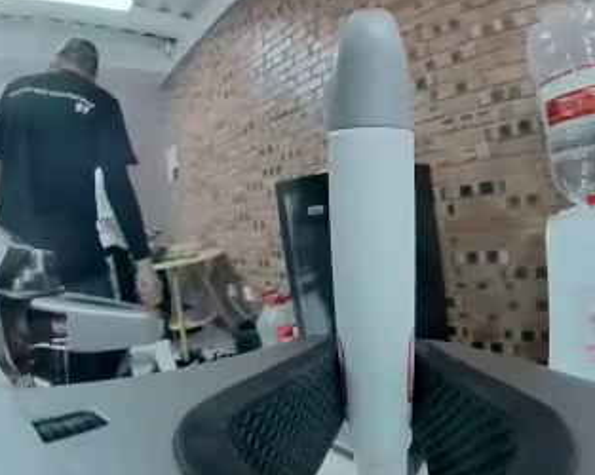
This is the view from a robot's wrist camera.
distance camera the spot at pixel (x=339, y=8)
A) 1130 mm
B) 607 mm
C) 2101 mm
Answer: A
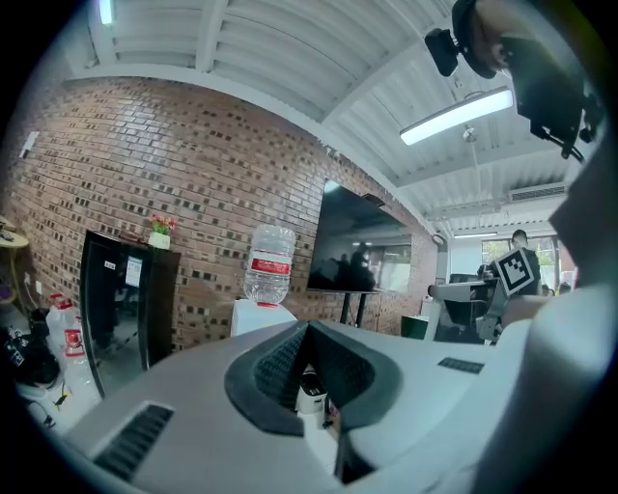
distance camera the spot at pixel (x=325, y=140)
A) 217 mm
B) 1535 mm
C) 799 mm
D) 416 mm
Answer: B
